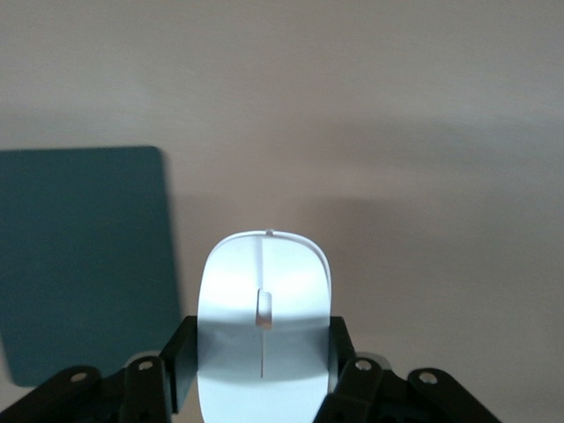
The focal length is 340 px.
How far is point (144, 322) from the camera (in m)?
0.285
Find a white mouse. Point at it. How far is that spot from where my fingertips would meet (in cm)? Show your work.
Where the fingertips would meet: pixel (263, 344), depth ≈ 16.4 cm
White mouse: pixel (265, 291), depth ≈ 14.1 cm
Forward = object depth − fingertip depth = 14.1 − 16.4 = -2.3 cm
Right of the fingertips ≈ 0.2 cm
Down from the fingertips ≈ -3.1 cm
Distance = √(forward² + right² + down²) = √((-2.3)² + 0.2² + (-3.1)²) = 3.9 cm
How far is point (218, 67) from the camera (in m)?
0.236
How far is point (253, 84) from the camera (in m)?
0.239
